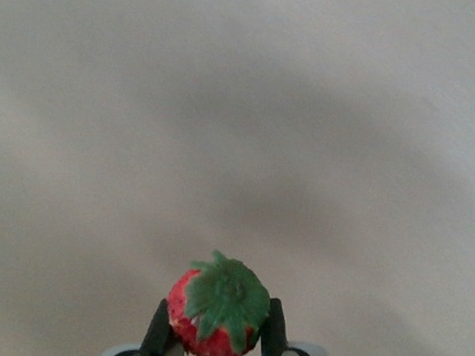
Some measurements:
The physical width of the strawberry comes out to 32 millimetres.
